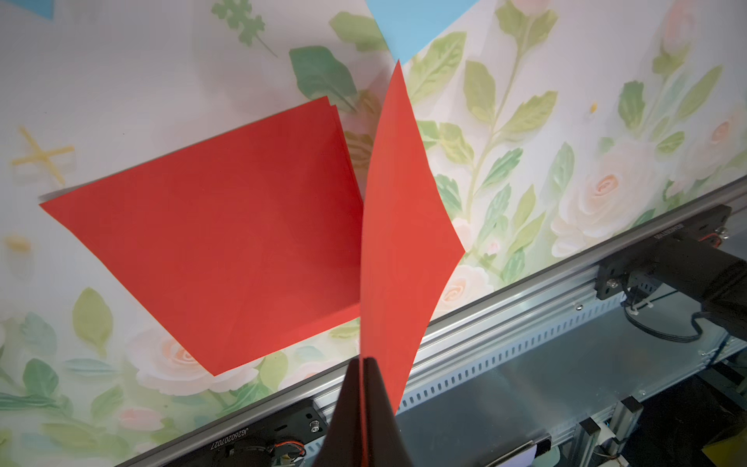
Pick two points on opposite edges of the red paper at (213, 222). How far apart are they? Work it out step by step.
Physical span ≈ 19.0 cm
Opposite edges: (185, 148), (263, 355)
Apparent span = √((263 − 185)² + (355 − 148)²) = 221 px
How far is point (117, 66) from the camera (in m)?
0.146
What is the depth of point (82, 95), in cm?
14.8
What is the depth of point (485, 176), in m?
0.239
